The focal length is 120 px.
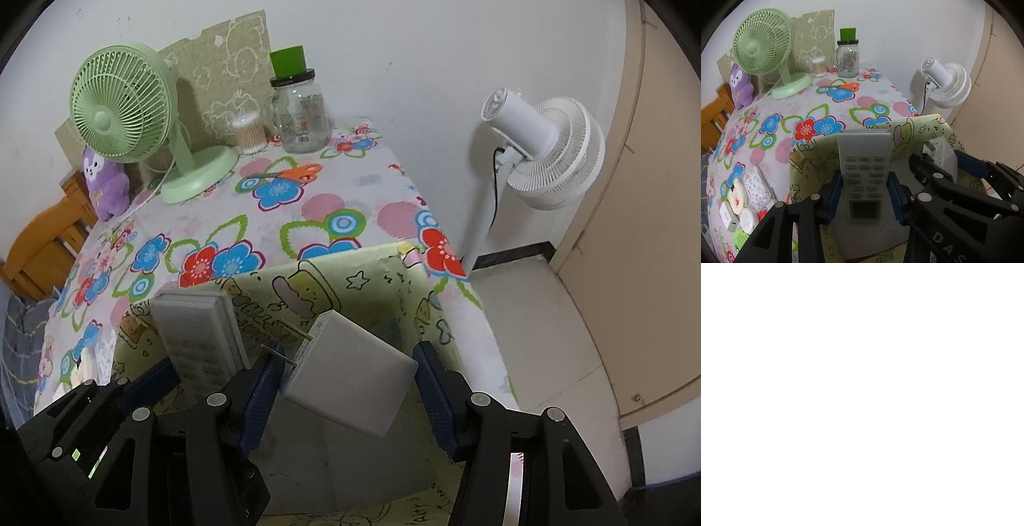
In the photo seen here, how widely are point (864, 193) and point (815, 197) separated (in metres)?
0.05

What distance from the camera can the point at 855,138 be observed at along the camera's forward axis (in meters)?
0.09

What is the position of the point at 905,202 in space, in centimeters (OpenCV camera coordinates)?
(2.5, 3.6, 6.6)

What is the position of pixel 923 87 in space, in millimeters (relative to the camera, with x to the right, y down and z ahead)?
(407, -365, 723)

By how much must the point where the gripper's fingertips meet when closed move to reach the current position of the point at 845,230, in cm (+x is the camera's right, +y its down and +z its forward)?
(-2.6, 8.8, 0.8)

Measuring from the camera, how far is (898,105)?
319 mm

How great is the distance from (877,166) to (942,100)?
0.60 meters

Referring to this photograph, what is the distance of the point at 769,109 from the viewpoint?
0.31m

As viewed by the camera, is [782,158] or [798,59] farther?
[798,59]

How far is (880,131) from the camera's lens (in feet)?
0.31

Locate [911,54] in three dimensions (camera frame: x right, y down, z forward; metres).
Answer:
(0.251, -0.465, 0.508)

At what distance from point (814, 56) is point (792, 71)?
0.12m

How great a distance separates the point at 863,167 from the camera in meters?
0.10

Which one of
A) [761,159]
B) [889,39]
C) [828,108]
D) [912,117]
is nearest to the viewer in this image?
[912,117]

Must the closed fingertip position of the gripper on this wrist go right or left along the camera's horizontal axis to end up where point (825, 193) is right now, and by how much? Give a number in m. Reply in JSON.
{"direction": "left", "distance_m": 0.027}

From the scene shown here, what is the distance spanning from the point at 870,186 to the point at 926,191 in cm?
5.0

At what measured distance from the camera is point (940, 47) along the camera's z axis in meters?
0.48

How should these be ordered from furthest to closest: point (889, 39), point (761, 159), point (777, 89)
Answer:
point (889, 39) > point (777, 89) > point (761, 159)

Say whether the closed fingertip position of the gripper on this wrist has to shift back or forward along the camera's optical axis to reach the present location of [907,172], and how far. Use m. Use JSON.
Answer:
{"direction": "forward", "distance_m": 0.060}

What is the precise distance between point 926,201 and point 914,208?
14mm

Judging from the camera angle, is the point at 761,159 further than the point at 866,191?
Yes

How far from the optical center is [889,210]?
0.520 feet

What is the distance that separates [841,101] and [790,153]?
243 mm

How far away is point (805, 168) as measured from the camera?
0.384ft

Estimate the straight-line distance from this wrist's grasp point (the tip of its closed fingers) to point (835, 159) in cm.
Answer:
4.0

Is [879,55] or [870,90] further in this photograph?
[879,55]

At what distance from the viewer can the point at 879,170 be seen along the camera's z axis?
9.9 cm
